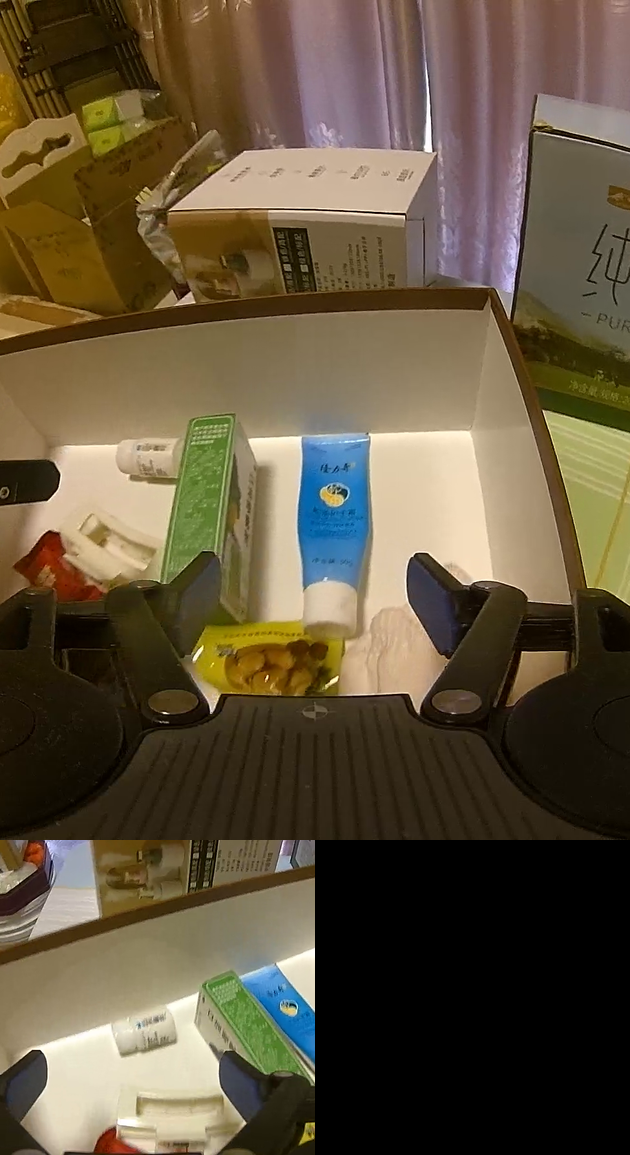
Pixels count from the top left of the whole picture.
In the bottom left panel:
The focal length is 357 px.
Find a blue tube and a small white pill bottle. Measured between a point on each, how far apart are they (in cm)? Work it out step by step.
Blue tube: pixel (296, 1021), depth ~ 28.5 cm
Small white pill bottle: pixel (145, 1031), depth ~ 27.3 cm
Gap across the image ~ 13.2 cm
Depth gap = 28.5 - 27.3 = 1.2 cm
Distance = sqrt(gap across the image**2 + depth gap**2) = sqrt(13.2**2 + 1.2**2) = 13.3 cm
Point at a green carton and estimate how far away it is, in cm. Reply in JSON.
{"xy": [253, 1031], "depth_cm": 23.1}
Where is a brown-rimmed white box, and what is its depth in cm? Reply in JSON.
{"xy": [190, 938], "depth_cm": 25.8}
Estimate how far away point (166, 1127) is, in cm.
22.2
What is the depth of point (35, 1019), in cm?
26.1
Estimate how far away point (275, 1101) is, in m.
0.082
